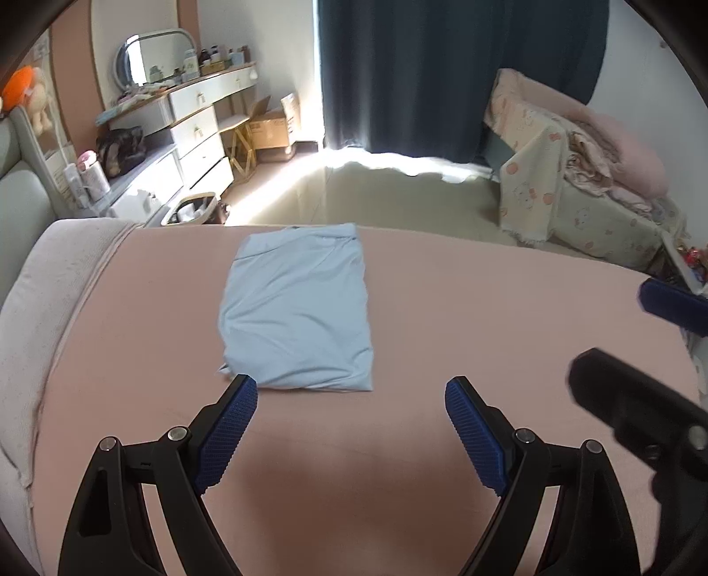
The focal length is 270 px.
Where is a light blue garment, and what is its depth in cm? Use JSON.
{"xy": [296, 310], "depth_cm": 29.3}
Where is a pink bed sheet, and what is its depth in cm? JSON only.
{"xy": [486, 310], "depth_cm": 35.2}
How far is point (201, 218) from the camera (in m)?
0.796
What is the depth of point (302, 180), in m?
1.460
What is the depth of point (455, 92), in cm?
109.7
